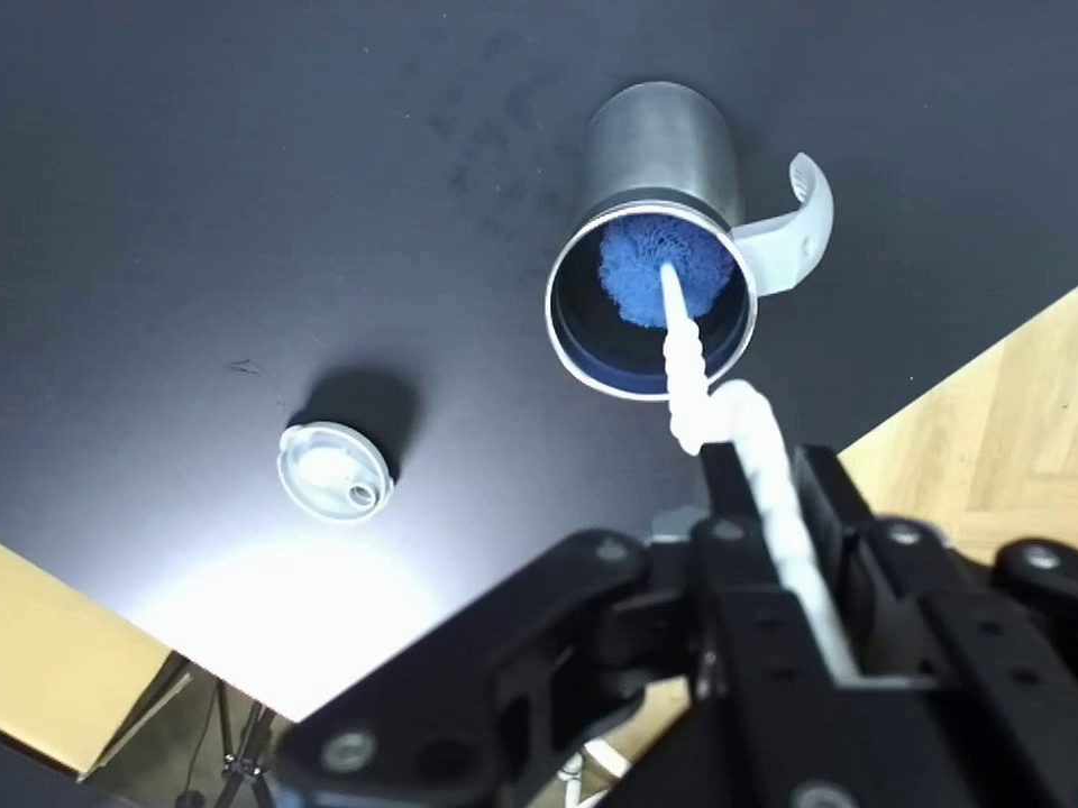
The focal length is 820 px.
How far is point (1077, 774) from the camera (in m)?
0.072
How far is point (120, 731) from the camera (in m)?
1.412
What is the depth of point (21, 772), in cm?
131.3
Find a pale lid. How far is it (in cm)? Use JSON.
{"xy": [331, 478], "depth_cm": 64.7}
